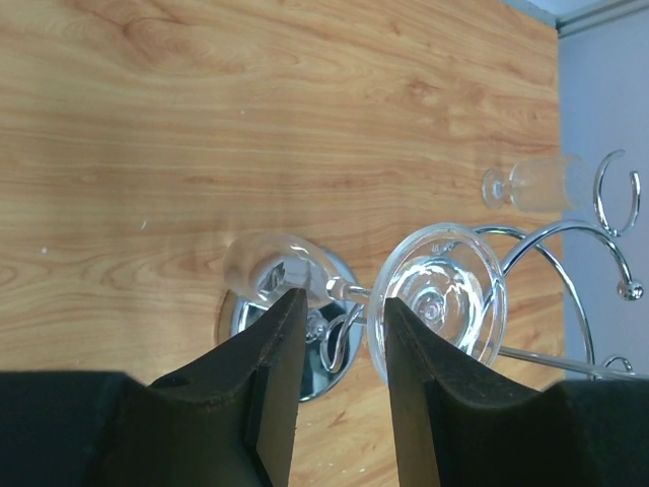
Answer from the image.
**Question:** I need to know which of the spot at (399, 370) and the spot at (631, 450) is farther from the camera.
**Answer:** The spot at (399, 370)

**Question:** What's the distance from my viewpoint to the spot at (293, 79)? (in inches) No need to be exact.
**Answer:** 16 inches

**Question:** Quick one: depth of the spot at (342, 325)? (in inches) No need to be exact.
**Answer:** 16 inches

